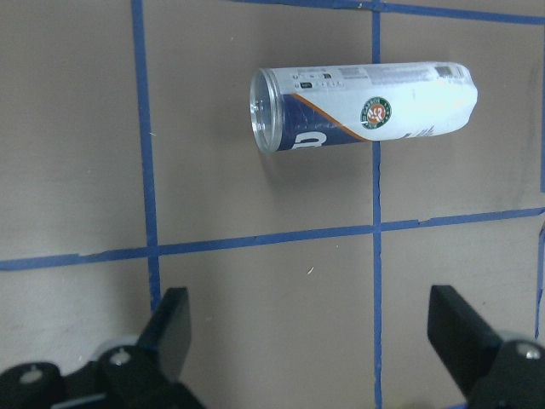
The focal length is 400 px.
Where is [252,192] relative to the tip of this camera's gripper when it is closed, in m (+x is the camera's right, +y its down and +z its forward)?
(-0.039, -0.049, 0.245)

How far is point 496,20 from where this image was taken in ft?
1.546

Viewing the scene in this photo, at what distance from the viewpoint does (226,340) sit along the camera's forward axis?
1.342ft

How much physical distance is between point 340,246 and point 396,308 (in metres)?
0.106

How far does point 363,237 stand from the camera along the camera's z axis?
445 millimetres

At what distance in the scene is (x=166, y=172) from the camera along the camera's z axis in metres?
0.378

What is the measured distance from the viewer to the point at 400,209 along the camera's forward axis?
455mm

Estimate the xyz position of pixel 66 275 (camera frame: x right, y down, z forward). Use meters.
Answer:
(-0.193, 0.066, 0.361)

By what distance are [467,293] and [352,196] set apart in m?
0.201

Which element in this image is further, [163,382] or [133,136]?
[133,136]

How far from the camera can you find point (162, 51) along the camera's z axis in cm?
36.9

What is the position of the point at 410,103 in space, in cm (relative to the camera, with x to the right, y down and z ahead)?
(12.1, -9.2, 36.8)

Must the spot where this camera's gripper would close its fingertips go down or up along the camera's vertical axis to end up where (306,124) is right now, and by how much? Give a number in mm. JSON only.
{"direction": "up", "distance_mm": 104}

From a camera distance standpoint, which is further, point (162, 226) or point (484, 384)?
point (162, 226)

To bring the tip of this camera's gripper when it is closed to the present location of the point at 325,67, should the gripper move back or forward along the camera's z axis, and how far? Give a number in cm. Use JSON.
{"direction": "forward", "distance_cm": 19.0}

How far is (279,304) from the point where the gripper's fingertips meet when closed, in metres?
0.273

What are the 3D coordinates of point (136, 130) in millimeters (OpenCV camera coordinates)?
(-132, -67, 368)

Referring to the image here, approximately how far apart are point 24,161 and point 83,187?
5.1 cm

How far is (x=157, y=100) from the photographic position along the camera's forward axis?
0.371 meters

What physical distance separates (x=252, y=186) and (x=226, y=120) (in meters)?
0.070

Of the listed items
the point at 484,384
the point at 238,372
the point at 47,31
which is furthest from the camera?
the point at 238,372

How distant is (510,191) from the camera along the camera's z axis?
1.639 ft

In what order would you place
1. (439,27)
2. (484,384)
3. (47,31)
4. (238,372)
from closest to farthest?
(484,384), (47,31), (238,372), (439,27)

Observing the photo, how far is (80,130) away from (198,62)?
0.125 m

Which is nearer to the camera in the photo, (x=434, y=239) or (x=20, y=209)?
(x=20, y=209)

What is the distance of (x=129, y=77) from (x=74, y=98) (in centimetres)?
5.1

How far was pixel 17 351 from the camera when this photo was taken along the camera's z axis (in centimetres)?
35.4
